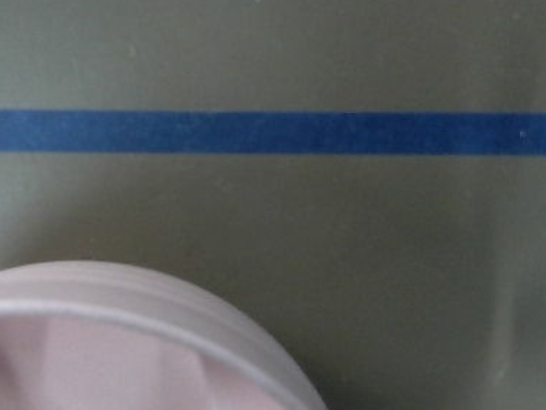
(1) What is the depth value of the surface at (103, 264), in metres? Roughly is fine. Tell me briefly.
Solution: Depth: 0.15 m.
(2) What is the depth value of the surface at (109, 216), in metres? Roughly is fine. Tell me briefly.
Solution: Depth: 0.16 m.
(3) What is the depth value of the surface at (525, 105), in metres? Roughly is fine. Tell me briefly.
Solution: Depth: 0.15 m.
